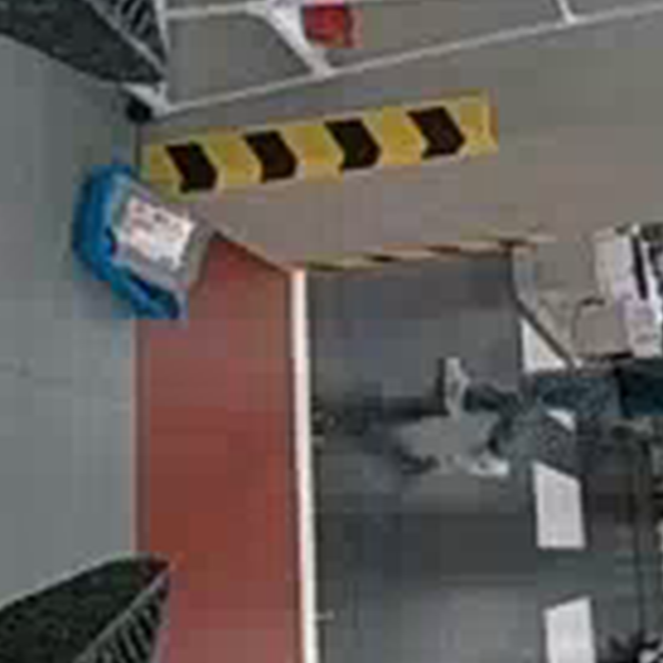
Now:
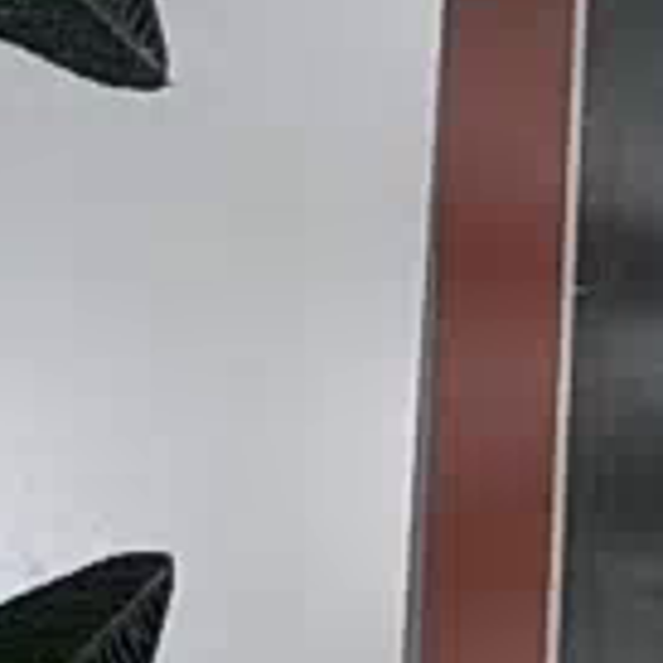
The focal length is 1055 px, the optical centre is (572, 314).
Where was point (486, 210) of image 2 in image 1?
[200, 555]
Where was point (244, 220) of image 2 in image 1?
out of view
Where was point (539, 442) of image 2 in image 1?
out of view
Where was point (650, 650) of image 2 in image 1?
out of view
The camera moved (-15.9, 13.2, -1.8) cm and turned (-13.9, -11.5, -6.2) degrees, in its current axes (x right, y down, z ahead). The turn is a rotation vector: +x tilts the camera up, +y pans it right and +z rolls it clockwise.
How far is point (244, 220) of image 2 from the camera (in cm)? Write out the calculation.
Match in image 1: out of view, so can't triangulate
Depth ≈ 43.1 cm
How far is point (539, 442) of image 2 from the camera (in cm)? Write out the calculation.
Match in image 1: out of view, so can't triangulate
Depth ≈ 302.6 cm
